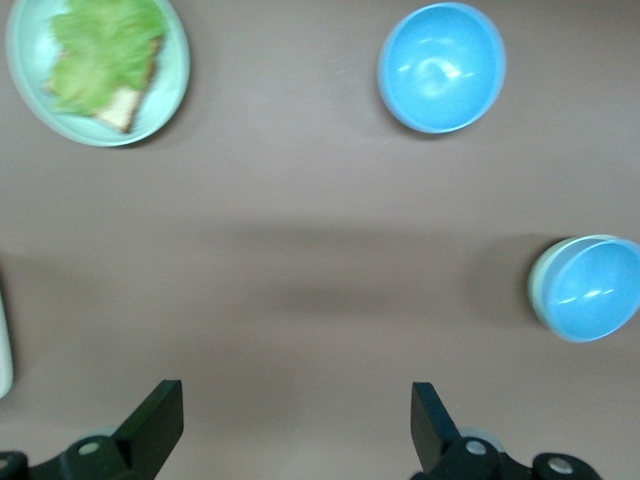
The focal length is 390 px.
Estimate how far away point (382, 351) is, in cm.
55.2
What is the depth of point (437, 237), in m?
0.516
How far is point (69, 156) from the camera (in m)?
0.493
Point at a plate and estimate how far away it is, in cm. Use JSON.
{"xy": [32, 45], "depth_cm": 45.2}
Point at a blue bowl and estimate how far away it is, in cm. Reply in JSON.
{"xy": [443, 57], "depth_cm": 45.8}
